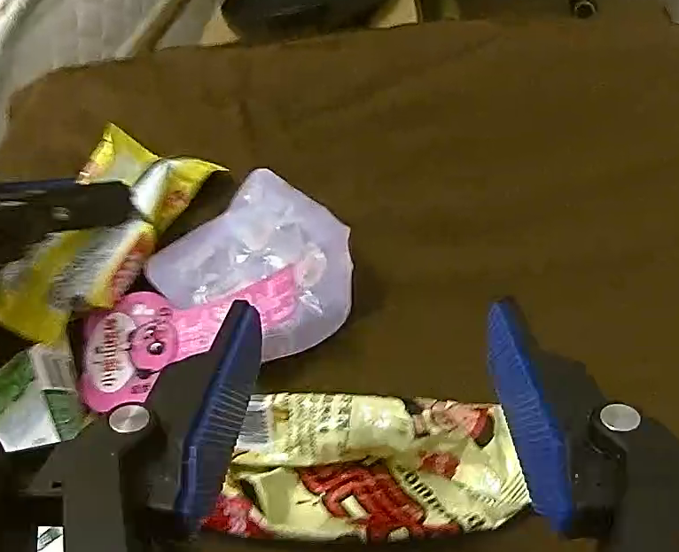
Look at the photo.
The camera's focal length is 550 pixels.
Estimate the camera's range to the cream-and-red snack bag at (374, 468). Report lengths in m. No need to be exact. 0.15
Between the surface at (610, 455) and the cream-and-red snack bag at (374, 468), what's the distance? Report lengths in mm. 88
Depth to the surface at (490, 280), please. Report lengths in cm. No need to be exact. 20
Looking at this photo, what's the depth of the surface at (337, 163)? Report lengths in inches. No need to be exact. 10
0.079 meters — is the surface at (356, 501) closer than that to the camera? no
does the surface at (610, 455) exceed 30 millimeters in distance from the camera yes
